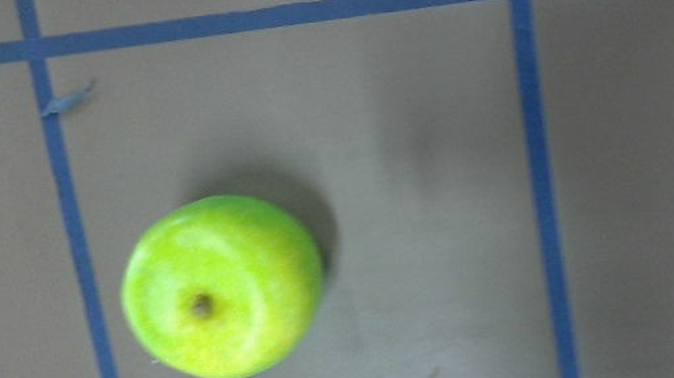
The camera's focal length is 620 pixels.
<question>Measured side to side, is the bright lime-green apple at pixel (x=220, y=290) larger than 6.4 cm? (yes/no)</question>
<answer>yes</answer>
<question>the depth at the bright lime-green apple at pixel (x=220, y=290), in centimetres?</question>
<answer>25.6 cm or so.</answer>
